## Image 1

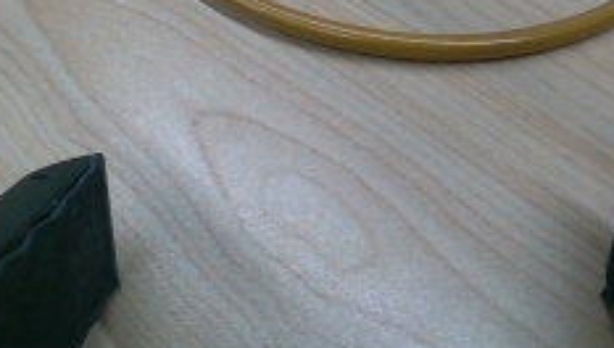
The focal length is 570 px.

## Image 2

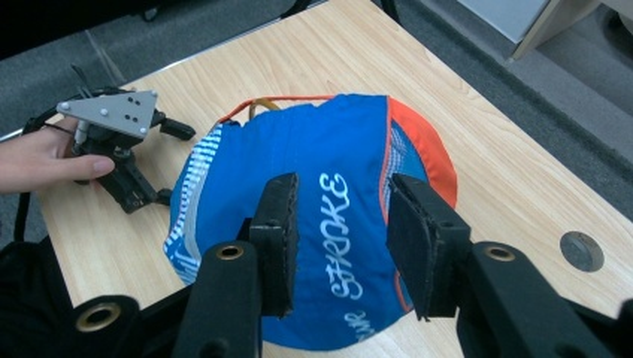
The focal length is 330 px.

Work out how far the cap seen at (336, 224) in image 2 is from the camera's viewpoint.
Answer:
Approx. 138 millimetres.
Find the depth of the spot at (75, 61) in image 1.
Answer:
Approx. 123 millimetres.
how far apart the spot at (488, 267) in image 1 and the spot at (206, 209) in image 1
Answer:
Approx. 52 millimetres.
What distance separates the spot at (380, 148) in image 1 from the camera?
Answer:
Approx. 112 millimetres.
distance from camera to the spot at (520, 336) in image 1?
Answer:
Approx. 97 millimetres.
